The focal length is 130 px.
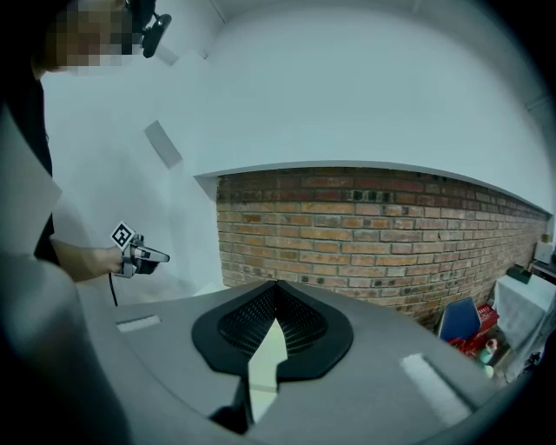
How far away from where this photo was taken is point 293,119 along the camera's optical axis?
41.0cm

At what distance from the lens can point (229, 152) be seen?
0.490 m

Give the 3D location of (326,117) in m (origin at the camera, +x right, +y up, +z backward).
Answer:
(0.166, 0.349, -0.379)

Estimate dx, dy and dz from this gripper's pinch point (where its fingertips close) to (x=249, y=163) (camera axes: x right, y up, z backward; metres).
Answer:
(-0.103, 0.257, -0.365)

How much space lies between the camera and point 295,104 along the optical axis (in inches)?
15.73

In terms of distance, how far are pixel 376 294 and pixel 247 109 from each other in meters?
1.053

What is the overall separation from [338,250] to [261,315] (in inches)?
21.93

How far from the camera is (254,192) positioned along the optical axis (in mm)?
645

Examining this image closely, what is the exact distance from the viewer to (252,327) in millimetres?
75

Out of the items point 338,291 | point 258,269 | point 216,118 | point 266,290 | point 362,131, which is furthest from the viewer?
point 258,269

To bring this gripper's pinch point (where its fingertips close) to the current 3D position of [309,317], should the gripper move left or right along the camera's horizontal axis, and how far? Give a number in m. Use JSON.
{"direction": "right", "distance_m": 0.026}

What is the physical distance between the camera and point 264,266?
2.181 feet

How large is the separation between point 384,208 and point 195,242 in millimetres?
923

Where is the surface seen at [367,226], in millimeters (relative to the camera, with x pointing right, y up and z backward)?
(389, -40, -513)

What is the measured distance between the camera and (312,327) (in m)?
0.062

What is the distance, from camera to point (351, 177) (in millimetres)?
514

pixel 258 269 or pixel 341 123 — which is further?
pixel 258 269

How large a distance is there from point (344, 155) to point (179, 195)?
2.328 feet

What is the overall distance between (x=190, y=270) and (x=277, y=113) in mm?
826

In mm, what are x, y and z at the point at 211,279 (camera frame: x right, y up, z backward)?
(-400, -370, -688)

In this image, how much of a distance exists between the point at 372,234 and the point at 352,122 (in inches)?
18.01

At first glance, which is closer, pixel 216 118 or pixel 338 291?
pixel 216 118

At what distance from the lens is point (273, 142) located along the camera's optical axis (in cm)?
43.9

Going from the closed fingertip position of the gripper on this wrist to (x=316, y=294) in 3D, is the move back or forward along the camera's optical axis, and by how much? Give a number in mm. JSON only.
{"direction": "back", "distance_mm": 24}

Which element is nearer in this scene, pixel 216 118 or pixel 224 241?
pixel 216 118

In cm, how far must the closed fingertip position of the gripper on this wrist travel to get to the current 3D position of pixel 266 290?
1.6

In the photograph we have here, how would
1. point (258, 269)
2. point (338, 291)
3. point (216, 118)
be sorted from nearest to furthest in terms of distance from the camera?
point (216, 118) → point (338, 291) → point (258, 269)
